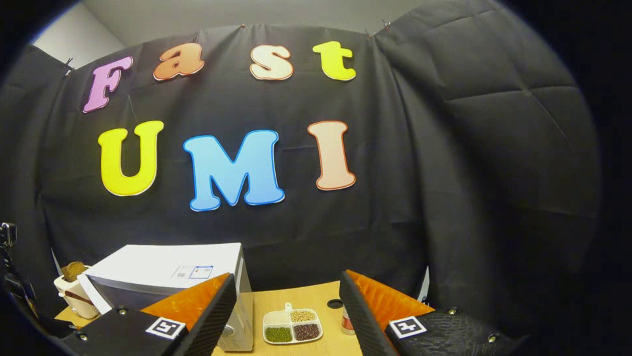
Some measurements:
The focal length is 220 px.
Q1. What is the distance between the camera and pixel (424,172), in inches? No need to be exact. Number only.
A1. 28

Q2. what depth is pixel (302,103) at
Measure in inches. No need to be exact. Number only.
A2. 32

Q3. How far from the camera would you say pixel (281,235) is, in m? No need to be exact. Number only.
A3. 0.76

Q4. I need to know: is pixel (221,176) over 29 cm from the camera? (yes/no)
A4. yes

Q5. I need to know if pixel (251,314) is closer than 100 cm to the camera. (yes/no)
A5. yes

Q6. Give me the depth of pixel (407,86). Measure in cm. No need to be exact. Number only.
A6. 77

